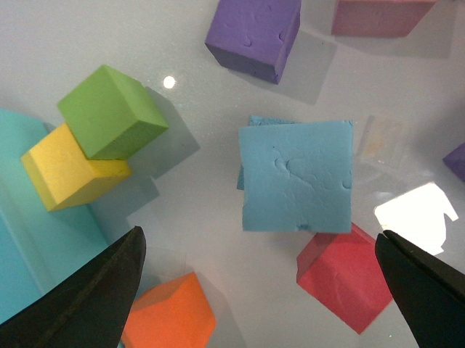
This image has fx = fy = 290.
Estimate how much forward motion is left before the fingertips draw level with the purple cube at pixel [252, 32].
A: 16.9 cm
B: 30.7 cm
A: 16.9 cm
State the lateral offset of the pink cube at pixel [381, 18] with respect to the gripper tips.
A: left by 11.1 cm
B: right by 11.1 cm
B: right by 11.1 cm
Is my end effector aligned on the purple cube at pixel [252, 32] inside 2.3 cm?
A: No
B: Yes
A: No
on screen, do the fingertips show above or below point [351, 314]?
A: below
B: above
B: above
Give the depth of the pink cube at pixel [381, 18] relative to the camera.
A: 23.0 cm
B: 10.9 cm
A: 23.0 cm
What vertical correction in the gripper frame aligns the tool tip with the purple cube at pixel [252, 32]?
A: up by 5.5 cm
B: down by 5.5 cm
A: up by 5.5 cm
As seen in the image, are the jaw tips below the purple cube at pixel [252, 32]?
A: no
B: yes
B: yes
